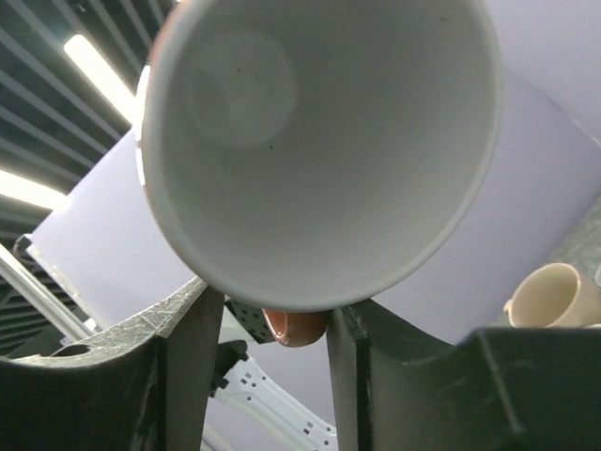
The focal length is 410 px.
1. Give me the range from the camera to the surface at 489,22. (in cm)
It's roughly 8.0 centimeters from the lens.
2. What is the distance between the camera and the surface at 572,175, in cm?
85.9 centimeters from the camera.
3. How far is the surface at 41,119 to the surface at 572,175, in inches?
Close to 119.2 inches.
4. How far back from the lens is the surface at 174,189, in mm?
It's about 79 millimeters away.
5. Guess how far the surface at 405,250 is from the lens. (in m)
The surface at 405,250 sits about 0.100 meters away.
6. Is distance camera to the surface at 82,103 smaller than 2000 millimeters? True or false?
False
